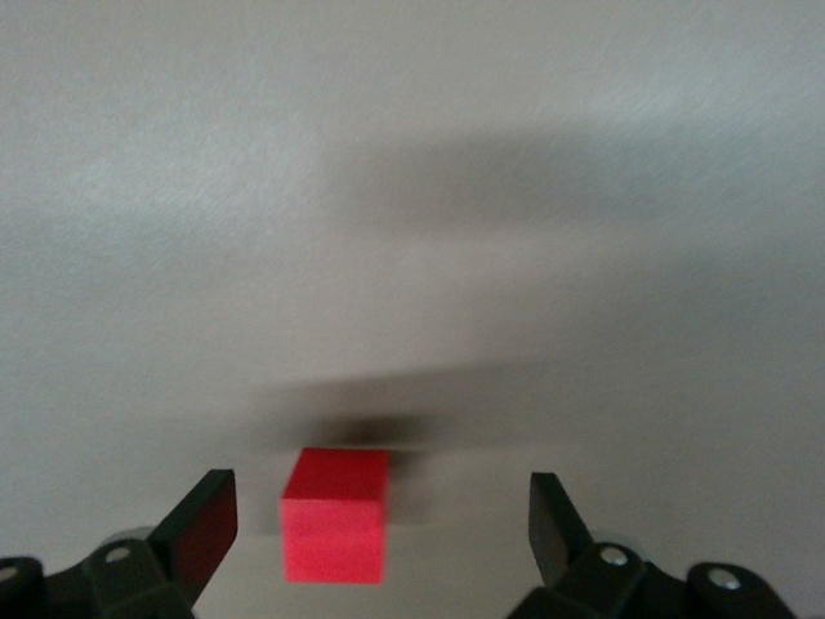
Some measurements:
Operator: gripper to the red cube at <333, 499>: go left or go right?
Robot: left
